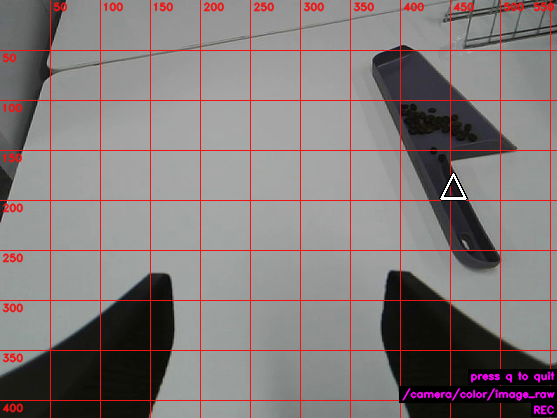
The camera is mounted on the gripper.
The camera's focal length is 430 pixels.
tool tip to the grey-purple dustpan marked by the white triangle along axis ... 31.4 cm
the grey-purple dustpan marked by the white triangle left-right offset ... 18.7 cm right
